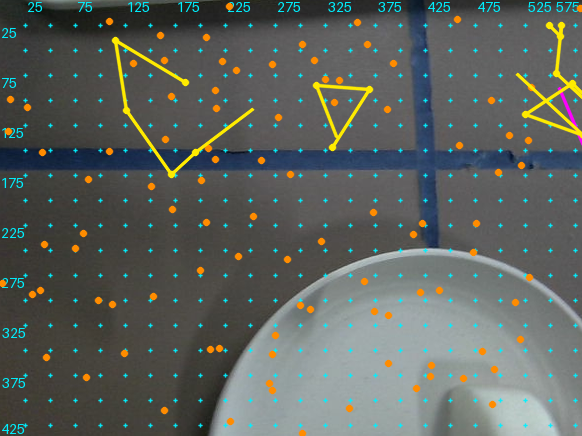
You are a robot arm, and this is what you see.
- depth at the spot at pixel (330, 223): 8.8 inches
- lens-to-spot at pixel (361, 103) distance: 8.9 inches
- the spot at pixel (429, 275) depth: 8.4 inches
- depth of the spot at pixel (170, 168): 8.3 inches
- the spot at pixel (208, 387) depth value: 8.3 inches
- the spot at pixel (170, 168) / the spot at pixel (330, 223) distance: 3.1 inches
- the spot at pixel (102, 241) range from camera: 8.2 inches
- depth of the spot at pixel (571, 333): 8.7 inches
